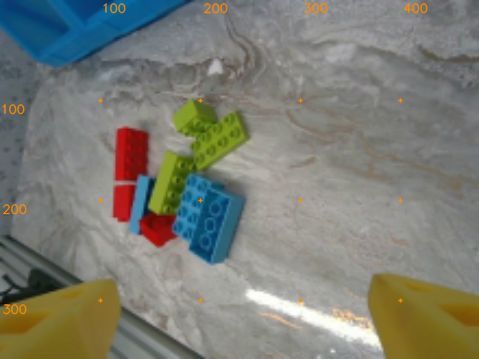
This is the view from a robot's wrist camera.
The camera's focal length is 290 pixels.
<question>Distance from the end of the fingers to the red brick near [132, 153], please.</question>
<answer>approx 29.2 cm</answer>
